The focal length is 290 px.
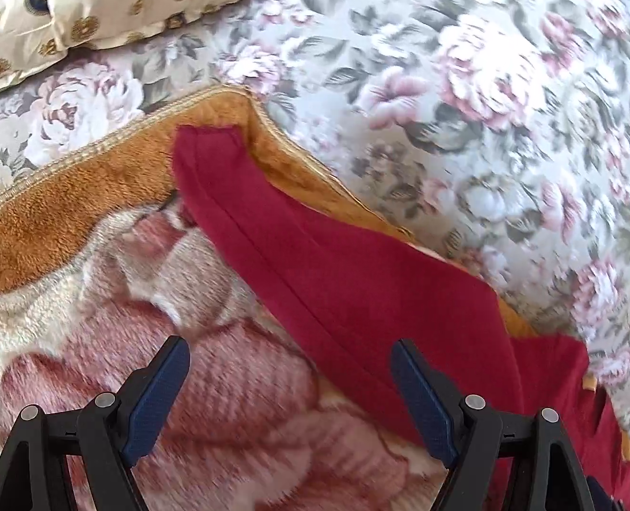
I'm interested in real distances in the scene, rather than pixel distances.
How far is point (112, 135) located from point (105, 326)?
14.9 centimetres

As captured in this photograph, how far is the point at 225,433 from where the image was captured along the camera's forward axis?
12.3cm

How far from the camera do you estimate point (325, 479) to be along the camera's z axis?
0.121m

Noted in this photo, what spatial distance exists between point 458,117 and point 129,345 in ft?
1.008

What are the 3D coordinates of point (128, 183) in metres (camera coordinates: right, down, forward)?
(-0.138, -0.056, 0.183)

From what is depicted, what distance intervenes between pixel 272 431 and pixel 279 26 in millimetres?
348

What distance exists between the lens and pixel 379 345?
171mm

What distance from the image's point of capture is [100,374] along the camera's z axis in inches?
4.56

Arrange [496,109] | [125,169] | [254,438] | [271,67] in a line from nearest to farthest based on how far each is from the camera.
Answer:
[254,438], [125,169], [496,109], [271,67]

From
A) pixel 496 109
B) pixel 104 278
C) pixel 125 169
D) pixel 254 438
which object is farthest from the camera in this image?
pixel 496 109

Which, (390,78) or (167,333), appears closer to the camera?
(167,333)

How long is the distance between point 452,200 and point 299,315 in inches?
7.39

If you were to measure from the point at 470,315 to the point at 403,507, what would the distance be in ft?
0.444

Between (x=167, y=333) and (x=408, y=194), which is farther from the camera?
(x=408, y=194)

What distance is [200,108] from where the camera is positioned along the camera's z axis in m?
0.233

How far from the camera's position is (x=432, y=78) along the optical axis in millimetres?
222

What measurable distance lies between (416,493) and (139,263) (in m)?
0.234

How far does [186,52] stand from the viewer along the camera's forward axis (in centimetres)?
22.6

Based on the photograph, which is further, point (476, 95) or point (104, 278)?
point (476, 95)

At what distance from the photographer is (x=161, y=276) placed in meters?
0.157

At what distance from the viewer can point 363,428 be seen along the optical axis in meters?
0.147

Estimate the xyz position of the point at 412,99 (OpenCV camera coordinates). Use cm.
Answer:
(9.2, -14.5, 23.5)

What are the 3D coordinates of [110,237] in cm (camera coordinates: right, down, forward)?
(-14.6, -1.5, 17.5)
